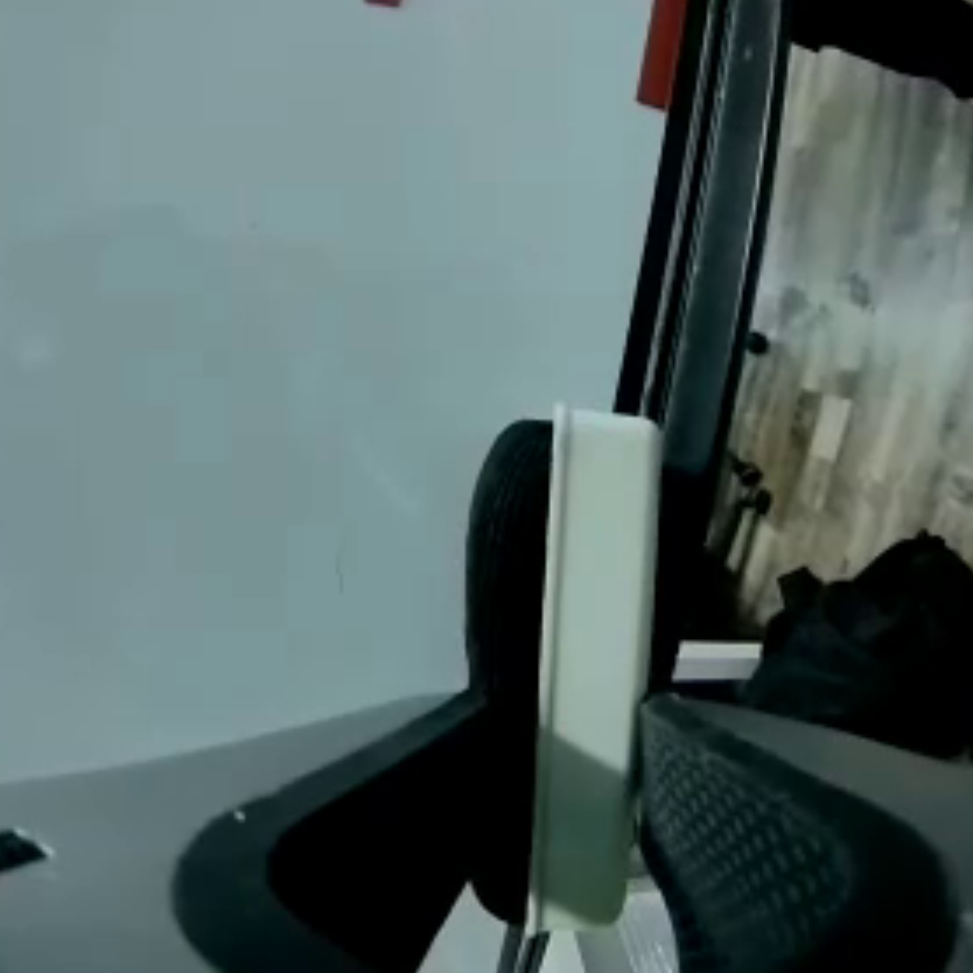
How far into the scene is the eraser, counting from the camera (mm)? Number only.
96
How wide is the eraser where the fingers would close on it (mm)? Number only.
20
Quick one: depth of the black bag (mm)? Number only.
593
